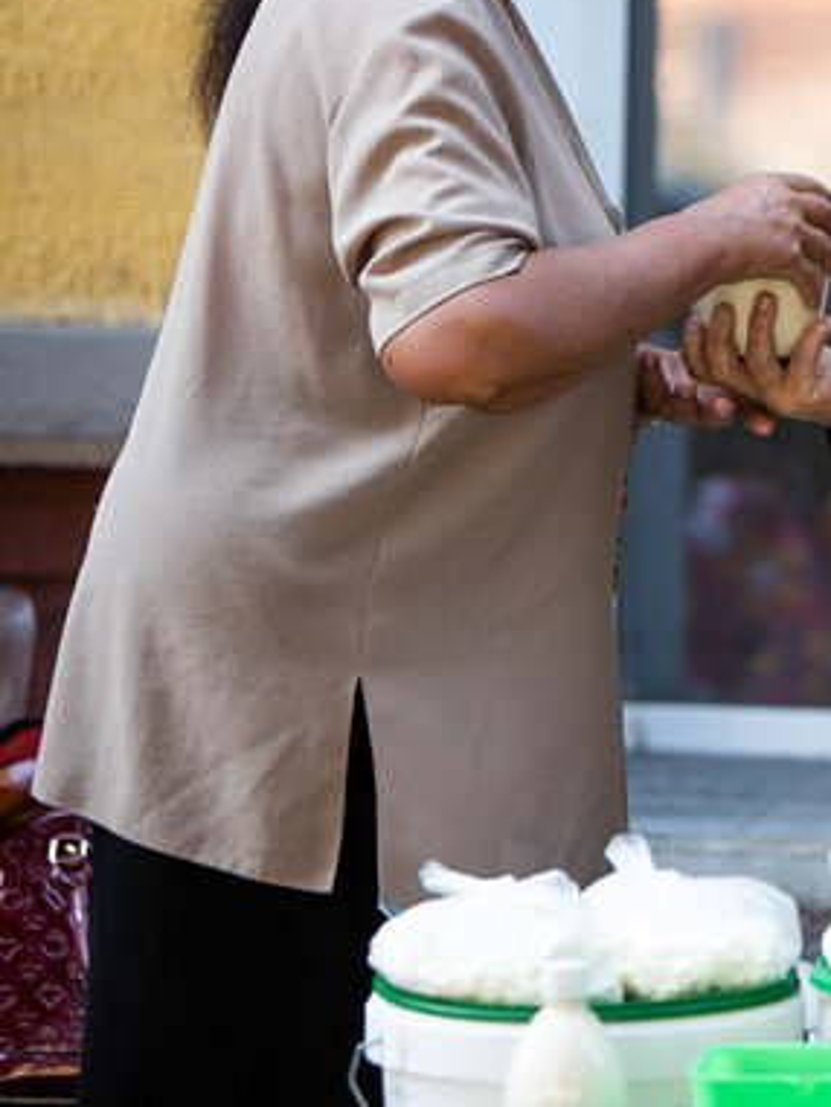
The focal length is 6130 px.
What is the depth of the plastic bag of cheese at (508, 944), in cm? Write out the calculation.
Edges: (367, 958), (615, 974)
Physical size ≈ 16.7 cm
Size in the image = √((615 − 367)² + (974 − 958)²) = 249 px
Distance from the camera = focal length × physical size ÷ size in the image = 6130 × 16.7 ÷ 249 = 411.1 cm
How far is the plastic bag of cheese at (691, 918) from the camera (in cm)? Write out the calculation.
Edges: (586, 919), (801, 919)
Physical size ≈ 14.6 cm
Size in the image = 801 − 586 = 215 px
Distance from the camera = focal length × physical size ÷ size in the image = 6130 × 14.6 ÷ 215 = 416.3 cm
